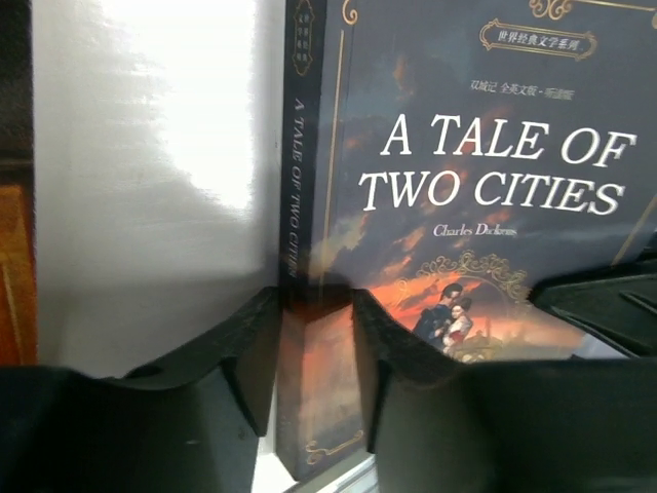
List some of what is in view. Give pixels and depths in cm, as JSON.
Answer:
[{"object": "book", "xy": [493, 164], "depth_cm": 13.6}]

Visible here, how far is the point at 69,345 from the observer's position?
0.109 meters

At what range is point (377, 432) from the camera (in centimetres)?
9.2

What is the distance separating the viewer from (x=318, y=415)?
166mm

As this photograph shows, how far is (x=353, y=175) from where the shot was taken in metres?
0.119

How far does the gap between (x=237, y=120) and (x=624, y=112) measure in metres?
0.127

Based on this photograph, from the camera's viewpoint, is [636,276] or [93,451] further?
[636,276]

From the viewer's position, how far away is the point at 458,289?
0.163 metres

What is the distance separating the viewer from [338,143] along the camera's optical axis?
11.2 centimetres

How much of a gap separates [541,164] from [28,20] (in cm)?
14.4

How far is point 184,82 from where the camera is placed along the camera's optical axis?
10.2 cm

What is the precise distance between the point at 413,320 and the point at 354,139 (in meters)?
0.083

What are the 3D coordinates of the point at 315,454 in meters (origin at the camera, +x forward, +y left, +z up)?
(0.180, 0.007, -0.091)

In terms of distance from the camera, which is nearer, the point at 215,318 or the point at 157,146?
the point at 157,146

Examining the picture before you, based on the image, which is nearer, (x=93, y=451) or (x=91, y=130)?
(x=93, y=451)

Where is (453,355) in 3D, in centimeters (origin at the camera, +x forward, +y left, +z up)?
(18.5, -5.6, -4.8)

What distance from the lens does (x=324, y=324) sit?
0.143 meters

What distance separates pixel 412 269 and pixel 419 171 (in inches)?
1.51
